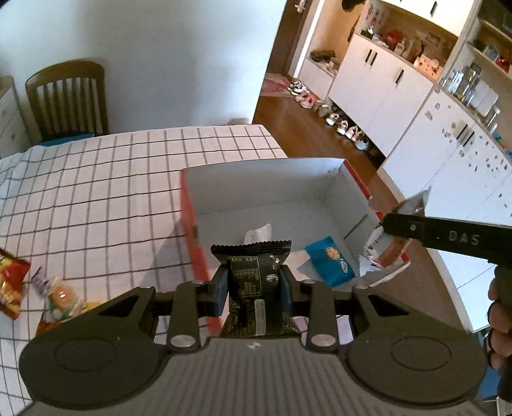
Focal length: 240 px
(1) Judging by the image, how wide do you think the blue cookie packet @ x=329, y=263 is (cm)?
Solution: 4.8 cm
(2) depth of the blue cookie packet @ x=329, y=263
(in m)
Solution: 0.353 m
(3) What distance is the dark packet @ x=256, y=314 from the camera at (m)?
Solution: 0.113 m
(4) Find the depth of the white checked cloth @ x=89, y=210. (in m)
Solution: 0.343 m
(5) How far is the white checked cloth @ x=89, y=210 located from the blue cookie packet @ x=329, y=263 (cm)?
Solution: 40.8 cm
